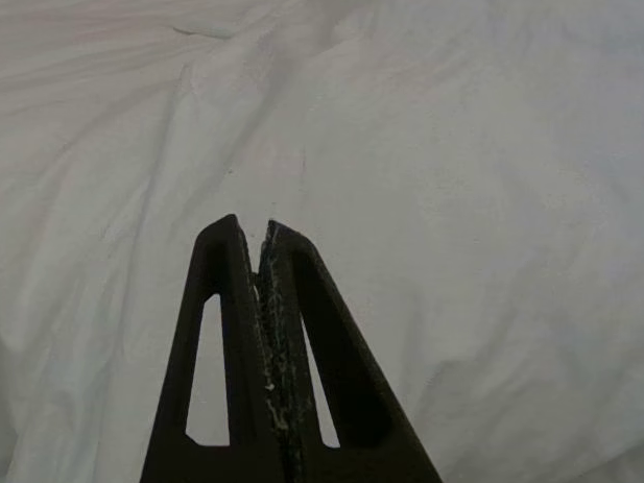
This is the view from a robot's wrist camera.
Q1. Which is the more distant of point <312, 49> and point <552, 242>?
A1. Point <312, 49>.

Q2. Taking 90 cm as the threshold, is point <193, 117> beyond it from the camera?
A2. No.

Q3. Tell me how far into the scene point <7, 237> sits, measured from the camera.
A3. 36.9 cm.

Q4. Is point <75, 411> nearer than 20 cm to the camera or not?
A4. No.

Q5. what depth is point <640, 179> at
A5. 39.1 cm.

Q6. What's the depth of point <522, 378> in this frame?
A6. 34.6 cm.

